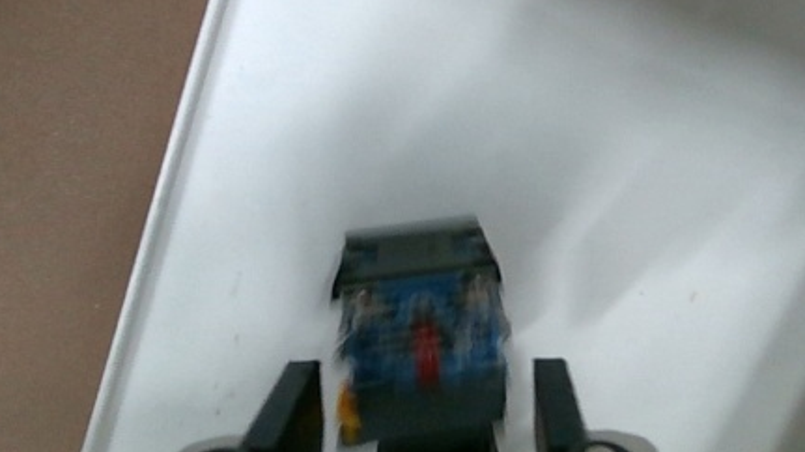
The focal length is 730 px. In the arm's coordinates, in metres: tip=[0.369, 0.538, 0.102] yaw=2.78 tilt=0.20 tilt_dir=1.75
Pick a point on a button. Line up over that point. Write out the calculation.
Button: at (423, 325)
Going straight down, the gripper lands at: (425, 396)
Offset right in the picture ≈ 0.001 m
Offset up in the picture ≈ 0.018 m
Picture right, in the arm's axes = (cos(yaw), sin(yaw)) = (cos(2.78), sin(2.78)) = (-0.935, 0.354)
Picture up, in the arm's axes = (-sin(yaw), cos(yaw)) = (-0.354, -0.935)
Move = offset right × picture right + offset up × picture up = 0.001 × (-0.935, 0.354) + 0.018 × (-0.354, -0.935) = (-0.007, -0.016) m
Goal = tip + move = (0.369, 0.538) + (-0.007, -0.016) = (0.362, 0.522) m
Distance to move = √((-0.007)² + (-0.016)²) = 0.017 m
Lined up before moving (within 0.02 m)? 0.017 < 0.02, so yes
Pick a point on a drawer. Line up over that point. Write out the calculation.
Drawer: at (658, 114)
Going straight down, the gripper lands at: (425, 396)
Offset right in the picture ≈ 0.072 m
Offset up in the picture ≈ 0.049 m
Picture right, in the arm's axes = (cos(yaw), sin(yaw)) = (cos(2.78), sin(2.78)) = (-0.935, 0.354)
Picture up, in the arm's axes = (-sin(yaw), cos(yaw)) = (-0.354, -0.935)
Move = offset right × picture right + offset up × picture up = 0.072 × (-0.935, 0.354) + 0.049 × (-0.354, -0.935) = (-0.085, -0.020) m
Goal = tip + move = (0.369, 0.538) + (-0.085, -0.020) = (0.284, 0.518) m
Distance to move = √((-0.085)² + (-0.020)²) = 0.087 m
Lined up before moving (within 0.02 m)? 0.087 ≥ 0.02, so no
